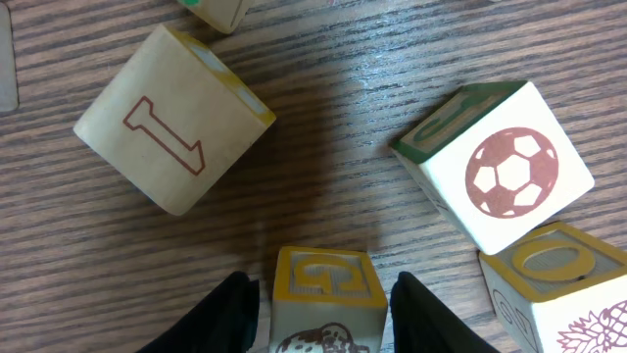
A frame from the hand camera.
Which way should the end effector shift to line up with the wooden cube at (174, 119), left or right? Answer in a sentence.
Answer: Horizontally, the wooden cube at (174, 119) is offset from the gripper to the left.
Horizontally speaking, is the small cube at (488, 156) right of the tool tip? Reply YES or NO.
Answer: YES.
